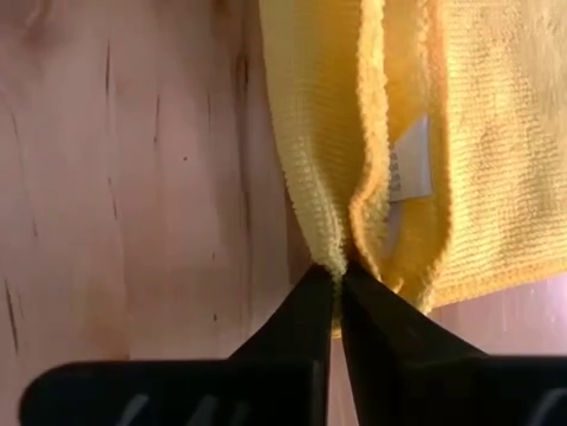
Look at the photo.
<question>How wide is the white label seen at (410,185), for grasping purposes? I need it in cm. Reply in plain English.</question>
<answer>Close to 1.1 centimetres.</answer>
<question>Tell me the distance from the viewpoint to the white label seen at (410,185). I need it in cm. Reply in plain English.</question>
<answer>Somewhere near 10.8 centimetres.</answer>
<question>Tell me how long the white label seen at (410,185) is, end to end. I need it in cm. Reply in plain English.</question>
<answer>2.0 centimetres or so.</answer>
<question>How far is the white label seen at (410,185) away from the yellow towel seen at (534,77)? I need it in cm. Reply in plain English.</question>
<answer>Straight line: 5.1 centimetres.</answer>
